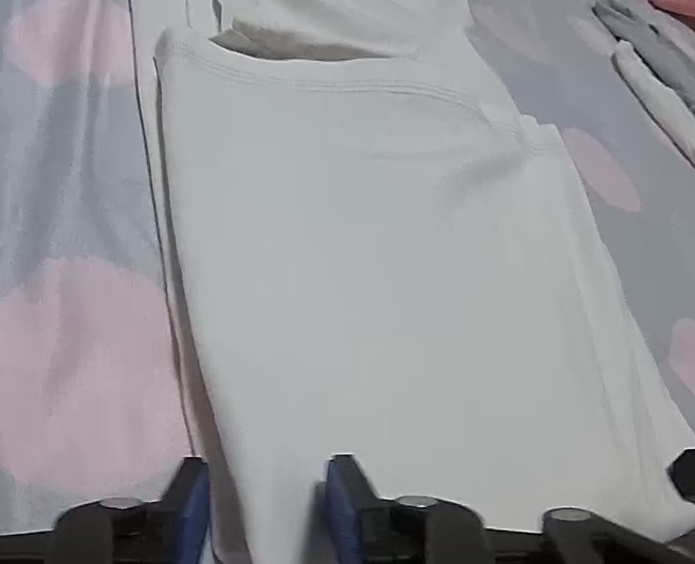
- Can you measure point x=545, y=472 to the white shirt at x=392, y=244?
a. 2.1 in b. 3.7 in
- b. 3.7 in
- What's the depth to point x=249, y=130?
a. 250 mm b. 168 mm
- a. 250 mm
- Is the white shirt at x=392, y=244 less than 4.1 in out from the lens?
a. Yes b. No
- b. No
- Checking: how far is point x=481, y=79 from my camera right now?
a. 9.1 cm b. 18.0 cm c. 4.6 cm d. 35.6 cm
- d. 35.6 cm
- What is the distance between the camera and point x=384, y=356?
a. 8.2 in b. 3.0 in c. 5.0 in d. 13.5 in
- a. 8.2 in
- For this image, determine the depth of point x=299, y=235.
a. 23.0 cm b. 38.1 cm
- a. 23.0 cm
